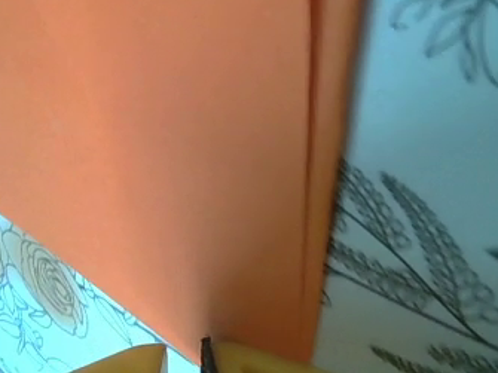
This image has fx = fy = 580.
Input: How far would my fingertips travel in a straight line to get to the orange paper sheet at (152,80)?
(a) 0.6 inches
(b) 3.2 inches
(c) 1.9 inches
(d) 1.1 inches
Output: (c) 1.9 inches
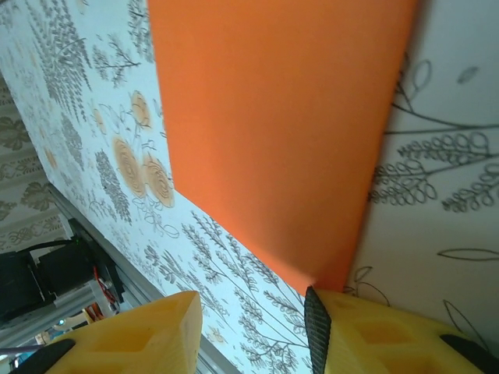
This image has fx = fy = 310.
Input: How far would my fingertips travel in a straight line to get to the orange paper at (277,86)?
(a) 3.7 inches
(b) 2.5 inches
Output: (b) 2.5 inches
